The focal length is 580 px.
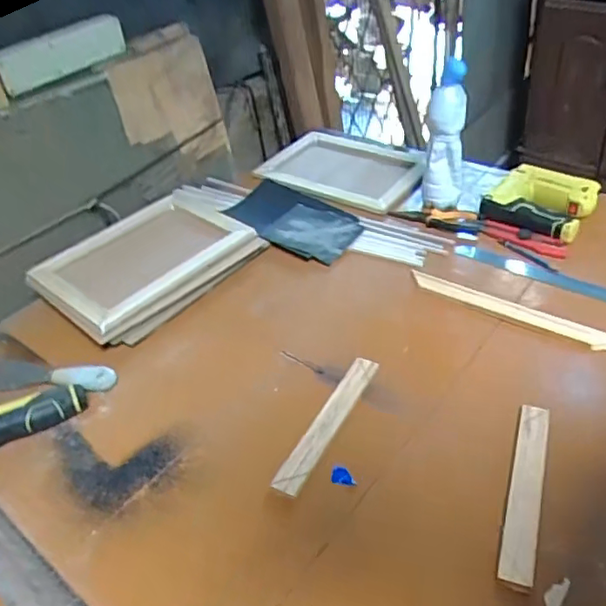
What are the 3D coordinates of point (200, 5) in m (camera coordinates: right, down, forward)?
(-0.193, -0.560, 1.092)

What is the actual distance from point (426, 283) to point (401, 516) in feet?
1.19

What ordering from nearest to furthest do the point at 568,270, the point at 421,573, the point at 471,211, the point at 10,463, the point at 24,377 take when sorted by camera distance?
the point at 421,573
the point at 10,463
the point at 24,377
the point at 568,270
the point at 471,211

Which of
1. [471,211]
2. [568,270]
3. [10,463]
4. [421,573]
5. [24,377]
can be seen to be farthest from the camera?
[471,211]

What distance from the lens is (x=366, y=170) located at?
109.8 cm

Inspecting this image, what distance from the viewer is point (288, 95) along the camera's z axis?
1265 mm

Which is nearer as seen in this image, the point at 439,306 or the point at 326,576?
the point at 326,576

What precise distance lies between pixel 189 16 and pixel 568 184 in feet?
2.48

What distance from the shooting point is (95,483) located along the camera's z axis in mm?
635

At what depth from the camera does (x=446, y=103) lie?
0.86m

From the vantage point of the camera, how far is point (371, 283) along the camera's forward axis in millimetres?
861

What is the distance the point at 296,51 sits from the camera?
3.969 feet

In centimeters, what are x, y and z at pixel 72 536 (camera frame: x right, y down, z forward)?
(-23.4, 23.7, 58.8)

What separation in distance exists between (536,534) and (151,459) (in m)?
0.41

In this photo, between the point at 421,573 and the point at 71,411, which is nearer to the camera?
the point at 421,573

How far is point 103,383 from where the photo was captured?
723 mm

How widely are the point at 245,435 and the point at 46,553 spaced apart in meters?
0.23

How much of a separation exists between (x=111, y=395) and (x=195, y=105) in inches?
23.49

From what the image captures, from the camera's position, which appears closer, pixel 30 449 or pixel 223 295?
pixel 30 449

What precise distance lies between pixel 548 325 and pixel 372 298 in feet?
0.79

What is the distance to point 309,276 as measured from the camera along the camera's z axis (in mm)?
881

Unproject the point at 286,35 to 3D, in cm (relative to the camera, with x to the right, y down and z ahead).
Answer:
(-3.5, -55.1, 119.3)

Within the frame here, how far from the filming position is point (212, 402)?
0.72m
